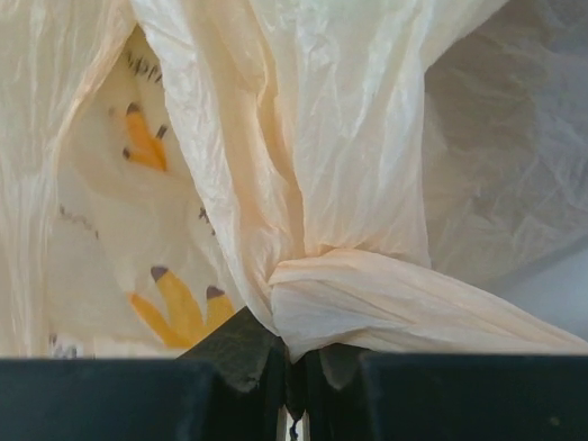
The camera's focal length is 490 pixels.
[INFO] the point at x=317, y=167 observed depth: 102 millimetres
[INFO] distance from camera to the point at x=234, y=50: 115 millimetres
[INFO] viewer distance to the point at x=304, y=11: 104 millimetres
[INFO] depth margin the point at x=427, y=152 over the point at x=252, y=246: 101 millimetres
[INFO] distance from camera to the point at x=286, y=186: 107 millimetres
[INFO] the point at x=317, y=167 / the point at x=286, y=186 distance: 9 millimetres
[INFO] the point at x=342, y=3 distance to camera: 104 millimetres
